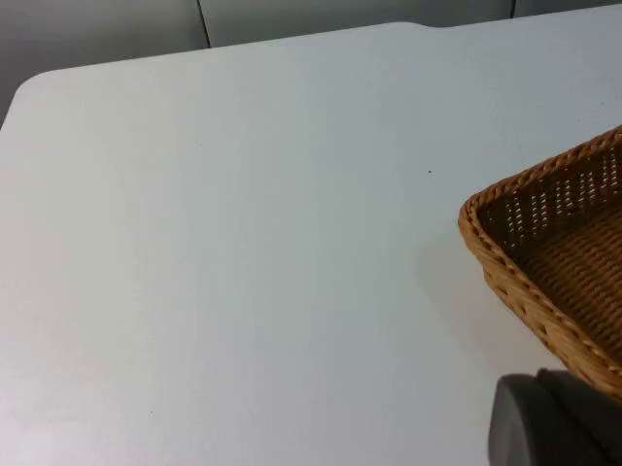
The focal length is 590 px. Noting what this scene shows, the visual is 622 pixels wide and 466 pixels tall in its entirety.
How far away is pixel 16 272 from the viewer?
528 mm

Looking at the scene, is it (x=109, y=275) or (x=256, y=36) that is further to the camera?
(x=256, y=36)

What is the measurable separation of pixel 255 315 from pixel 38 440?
6.86 inches

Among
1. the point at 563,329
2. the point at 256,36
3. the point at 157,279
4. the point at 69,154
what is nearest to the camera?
the point at 563,329

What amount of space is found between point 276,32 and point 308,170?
31.4 cm

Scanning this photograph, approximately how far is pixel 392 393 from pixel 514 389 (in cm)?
31.7

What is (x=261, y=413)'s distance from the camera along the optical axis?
0.415 meters

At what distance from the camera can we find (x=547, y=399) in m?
0.104

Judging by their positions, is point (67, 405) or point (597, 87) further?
point (597, 87)

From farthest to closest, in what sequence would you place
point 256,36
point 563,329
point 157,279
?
point 256,36 > point 157,279 > point 563,329

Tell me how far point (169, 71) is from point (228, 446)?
1.606 feet

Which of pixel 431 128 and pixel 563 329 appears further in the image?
pixel 431 128

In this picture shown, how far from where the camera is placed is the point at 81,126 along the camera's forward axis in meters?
0.668

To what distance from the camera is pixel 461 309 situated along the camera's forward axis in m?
0.460

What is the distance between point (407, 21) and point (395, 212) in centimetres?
38.3

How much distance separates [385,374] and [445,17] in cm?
55.6

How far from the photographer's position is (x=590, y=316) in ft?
1.432

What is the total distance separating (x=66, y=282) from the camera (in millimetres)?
514

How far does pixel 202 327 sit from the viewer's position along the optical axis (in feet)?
1.537

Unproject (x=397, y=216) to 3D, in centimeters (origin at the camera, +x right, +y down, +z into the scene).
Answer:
(7.3, -2.4, 52.9)

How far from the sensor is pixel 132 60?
753mm

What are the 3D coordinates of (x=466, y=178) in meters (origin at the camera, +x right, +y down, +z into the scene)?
(0.141, -0.061, 0.552)

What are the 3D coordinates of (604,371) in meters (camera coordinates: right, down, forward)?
(0.172, 0.076, 0.356)
